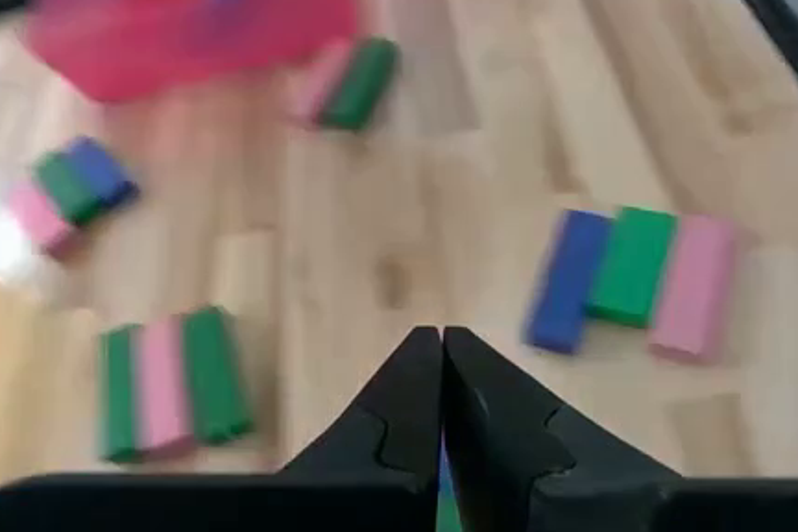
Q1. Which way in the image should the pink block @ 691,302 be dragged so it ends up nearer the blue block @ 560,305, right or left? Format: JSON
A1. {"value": "left"}

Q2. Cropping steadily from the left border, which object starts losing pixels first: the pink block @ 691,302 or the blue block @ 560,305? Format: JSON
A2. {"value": "the blue block"}

